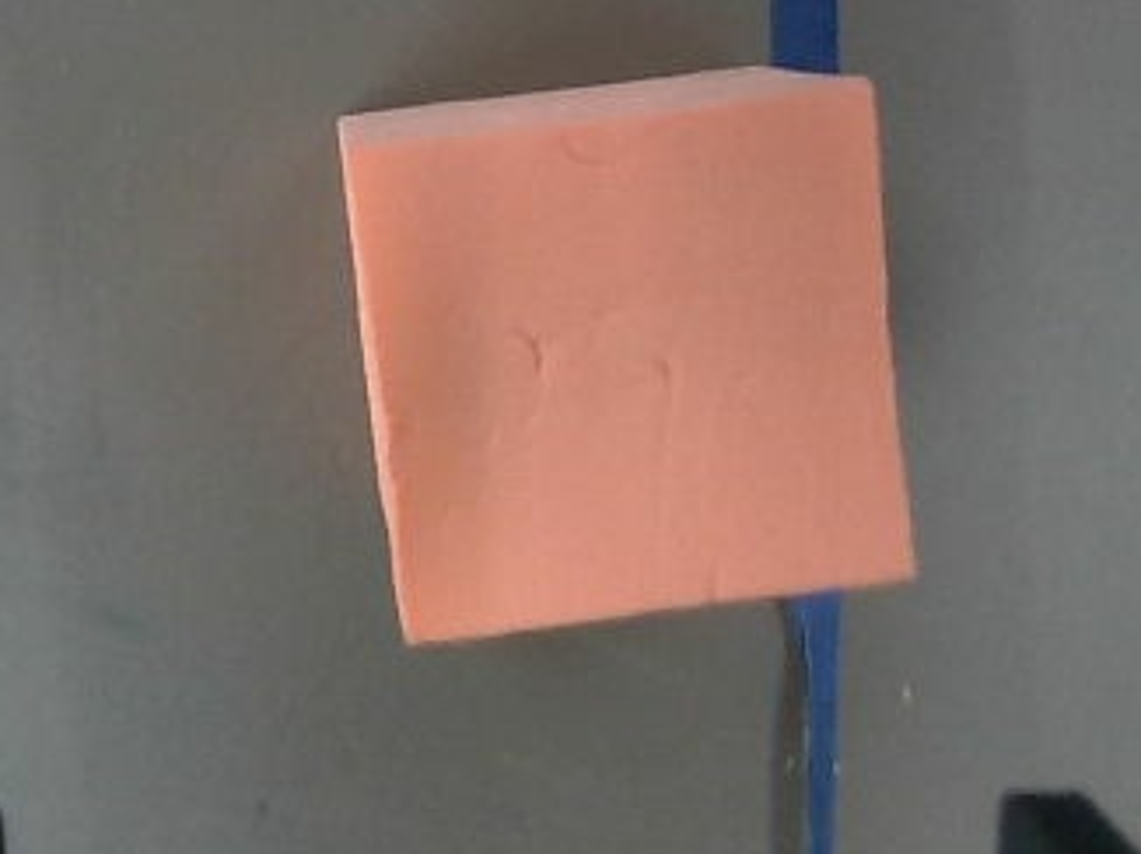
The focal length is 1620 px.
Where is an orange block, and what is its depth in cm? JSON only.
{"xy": [617, 281], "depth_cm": 18.4}
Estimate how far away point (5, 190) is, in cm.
24.1
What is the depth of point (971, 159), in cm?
24.3
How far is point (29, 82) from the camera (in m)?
0.24
